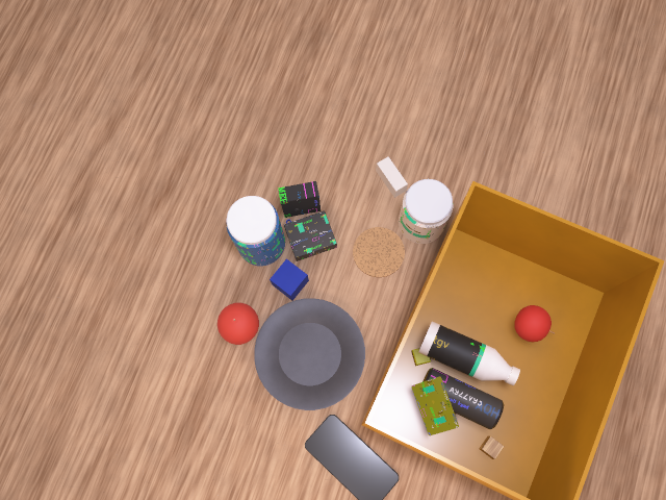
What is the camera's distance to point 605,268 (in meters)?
1.10

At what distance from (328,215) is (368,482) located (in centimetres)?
48.0

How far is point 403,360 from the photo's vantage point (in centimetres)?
117.2

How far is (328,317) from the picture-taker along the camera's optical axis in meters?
1.19

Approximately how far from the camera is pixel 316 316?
3.903ft

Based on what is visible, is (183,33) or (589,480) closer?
(589,480)

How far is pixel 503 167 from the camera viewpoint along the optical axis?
1269 mm

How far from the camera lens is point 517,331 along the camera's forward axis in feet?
3.77

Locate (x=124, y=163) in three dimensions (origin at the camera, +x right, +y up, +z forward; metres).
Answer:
(-0.408, 0.170, 1.285)

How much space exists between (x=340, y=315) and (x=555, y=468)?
423 mm

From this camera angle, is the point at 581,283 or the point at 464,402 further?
the point at 581,283

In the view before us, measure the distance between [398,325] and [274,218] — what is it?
11.86 inches

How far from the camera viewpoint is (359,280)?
3.986ft

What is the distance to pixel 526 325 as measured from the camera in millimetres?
1129

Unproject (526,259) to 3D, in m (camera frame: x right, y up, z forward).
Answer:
(0.351, -0.018, 1.217)

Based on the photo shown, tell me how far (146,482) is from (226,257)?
1.364 ft

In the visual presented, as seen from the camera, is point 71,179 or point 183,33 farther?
point 183,33
